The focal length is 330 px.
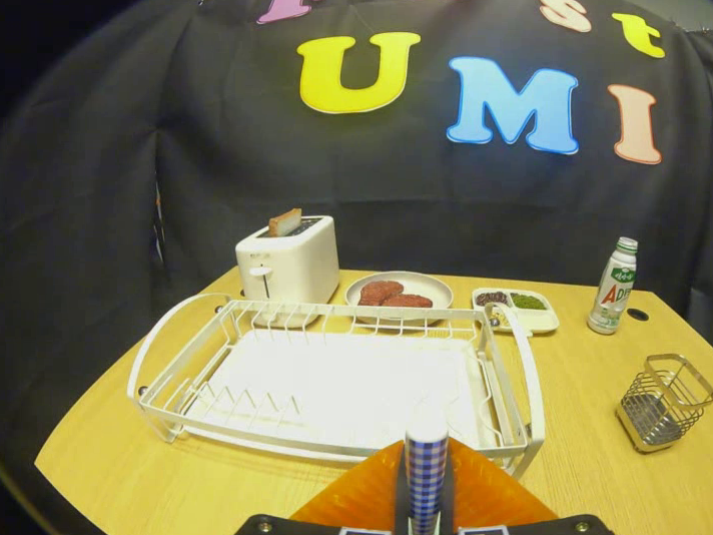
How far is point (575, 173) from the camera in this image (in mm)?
695

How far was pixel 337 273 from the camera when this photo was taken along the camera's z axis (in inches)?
26.42

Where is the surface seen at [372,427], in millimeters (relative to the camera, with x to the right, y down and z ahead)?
(10, 200, 322)

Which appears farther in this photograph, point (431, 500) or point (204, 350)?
point (204, 350)

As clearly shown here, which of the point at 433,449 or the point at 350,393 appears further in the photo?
the point at 350,393

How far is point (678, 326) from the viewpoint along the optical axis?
42.9cm

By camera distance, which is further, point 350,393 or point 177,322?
point 177,322

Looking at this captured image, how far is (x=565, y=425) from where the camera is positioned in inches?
11.01

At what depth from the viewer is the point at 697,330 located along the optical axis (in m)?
0.57

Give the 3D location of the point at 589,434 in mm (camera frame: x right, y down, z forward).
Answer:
(258, 214, 255)

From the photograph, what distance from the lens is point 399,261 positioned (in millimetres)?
837

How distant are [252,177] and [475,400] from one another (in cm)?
76.8

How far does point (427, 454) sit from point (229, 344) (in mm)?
485

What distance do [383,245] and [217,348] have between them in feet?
1.62

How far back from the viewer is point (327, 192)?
31.64 inches

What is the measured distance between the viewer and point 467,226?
78.8 cm

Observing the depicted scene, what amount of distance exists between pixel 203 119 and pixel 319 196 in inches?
18.02
